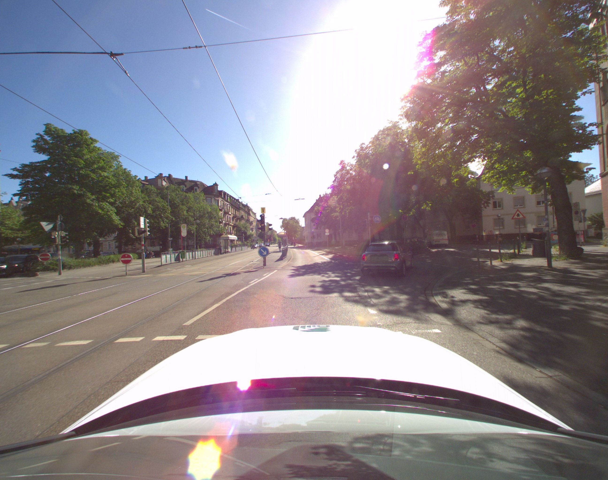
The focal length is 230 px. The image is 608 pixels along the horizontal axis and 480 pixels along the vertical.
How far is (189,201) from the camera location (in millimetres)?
42964

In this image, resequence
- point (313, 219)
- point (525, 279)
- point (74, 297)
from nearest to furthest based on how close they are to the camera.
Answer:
point (525, 279)
point (74, 297)
point (313, 219)

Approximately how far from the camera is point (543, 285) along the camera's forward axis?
19.6 ft

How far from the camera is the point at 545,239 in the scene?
8.62m

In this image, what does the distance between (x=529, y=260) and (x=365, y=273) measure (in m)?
8.47

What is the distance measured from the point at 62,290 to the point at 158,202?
2577 cm

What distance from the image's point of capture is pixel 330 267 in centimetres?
1290

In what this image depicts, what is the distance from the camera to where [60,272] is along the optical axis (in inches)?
692

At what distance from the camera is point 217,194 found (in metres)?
65.7

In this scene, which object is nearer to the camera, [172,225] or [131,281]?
[131,281]

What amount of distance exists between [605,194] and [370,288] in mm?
22189

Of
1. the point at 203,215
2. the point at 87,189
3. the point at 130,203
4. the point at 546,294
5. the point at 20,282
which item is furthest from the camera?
the point at 203,215

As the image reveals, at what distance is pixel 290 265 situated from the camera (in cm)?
1453

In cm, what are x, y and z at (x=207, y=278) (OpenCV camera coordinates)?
(-457, 177, 1035)

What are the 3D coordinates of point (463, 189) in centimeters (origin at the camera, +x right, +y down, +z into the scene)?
(2179, -689, 3196)

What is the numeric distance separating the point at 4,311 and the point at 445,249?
92.0 ft

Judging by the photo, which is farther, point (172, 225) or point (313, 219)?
point (313, 219)

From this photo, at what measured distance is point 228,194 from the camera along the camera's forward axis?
7819cm

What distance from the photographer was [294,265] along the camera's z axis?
1445 centimetres

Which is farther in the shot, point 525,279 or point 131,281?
point 131,281

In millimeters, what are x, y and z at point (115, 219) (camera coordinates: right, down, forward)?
(-19110, -1834, 22577)

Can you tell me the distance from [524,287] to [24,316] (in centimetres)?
1238

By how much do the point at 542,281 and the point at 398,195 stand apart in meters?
14.2
